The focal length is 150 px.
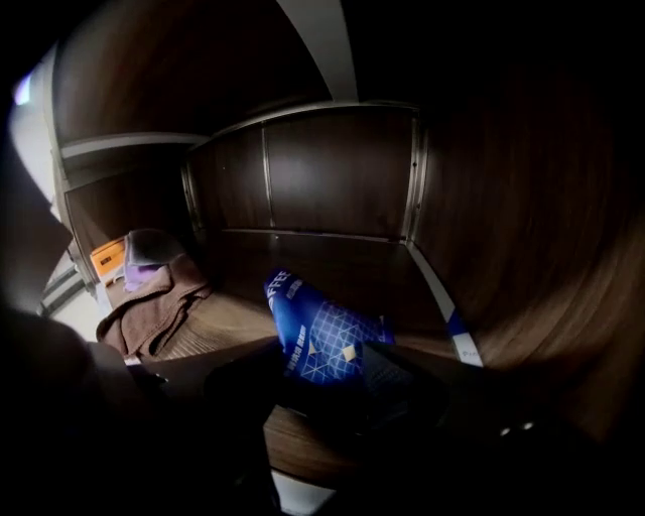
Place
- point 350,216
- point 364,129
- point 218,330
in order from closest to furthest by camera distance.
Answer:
point 218,330 < point 364,129 < point 350,216

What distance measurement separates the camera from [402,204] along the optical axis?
1.135 feet

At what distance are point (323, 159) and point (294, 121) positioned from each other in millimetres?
125

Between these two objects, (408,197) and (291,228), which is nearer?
(408,197)

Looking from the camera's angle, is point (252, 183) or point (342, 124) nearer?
point (342, 124)

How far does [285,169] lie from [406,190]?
31.5 cm

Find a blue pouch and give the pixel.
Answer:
[316,337]

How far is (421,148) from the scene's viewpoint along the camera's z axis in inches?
10.40

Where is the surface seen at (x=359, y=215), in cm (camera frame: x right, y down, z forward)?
(8.9, -11.5, 38.8)

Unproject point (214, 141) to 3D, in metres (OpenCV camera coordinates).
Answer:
(-0.358, -0.378, 0.352)

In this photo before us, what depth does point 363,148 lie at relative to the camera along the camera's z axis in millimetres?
303

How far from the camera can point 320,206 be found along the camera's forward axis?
0.398 metres

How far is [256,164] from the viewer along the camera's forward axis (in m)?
0.374

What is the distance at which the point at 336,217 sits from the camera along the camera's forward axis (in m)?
0.405

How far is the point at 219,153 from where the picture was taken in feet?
1.227

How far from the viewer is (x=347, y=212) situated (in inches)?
15.39

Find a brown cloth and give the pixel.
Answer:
(151, 307)

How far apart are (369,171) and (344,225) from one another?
0.500ft

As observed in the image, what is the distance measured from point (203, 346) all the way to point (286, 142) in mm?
442
